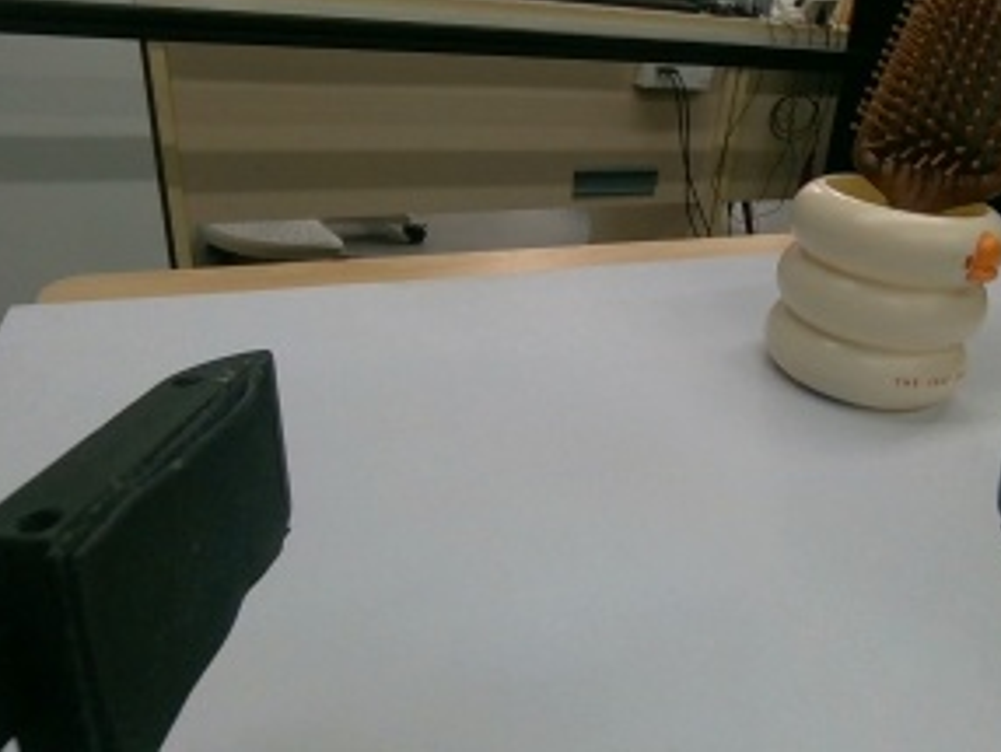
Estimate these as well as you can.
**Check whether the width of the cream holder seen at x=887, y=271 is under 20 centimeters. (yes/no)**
Yes.

